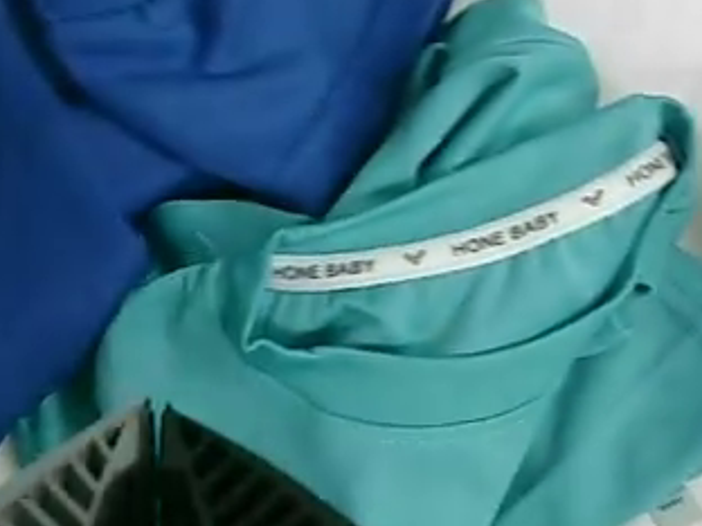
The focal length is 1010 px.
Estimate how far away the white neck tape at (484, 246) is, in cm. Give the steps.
True size ≈ 10.8 cm
Edge pixels: (279, 290), (676, 174)
Size in the image = √((676 − 279)² + (290 − 174)²) = 414 px
Distance = focal length × true size ÷ size in the image = 1010 × 10.8 ÷ 414 = 26.3 cm
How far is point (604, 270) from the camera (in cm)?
26.6
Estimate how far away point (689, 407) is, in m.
0.284
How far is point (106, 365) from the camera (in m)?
0.293
